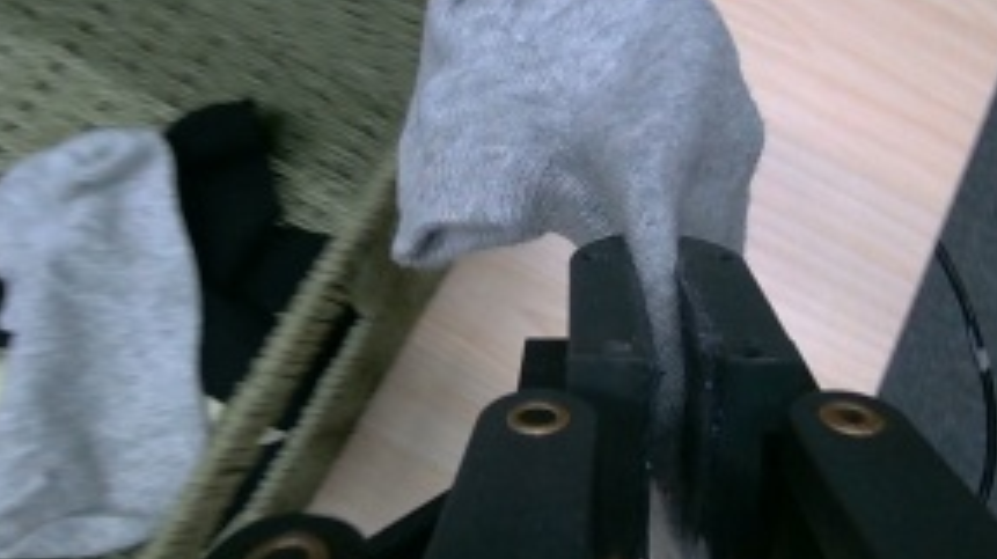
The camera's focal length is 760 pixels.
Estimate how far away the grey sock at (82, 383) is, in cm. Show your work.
True size ≈ 13.7 cm
Endpoints: (77, 137), (87, 554)
Size in the image = sqrt((87 - 77)^2 + (554 - 137)^2) = 417 px
Distance = focal length * true size / size in the image = 760 * 13.7 / 417 = 25.0 cm
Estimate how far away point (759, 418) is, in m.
0.08
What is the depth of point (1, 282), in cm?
27.3
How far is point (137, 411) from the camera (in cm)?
25.0
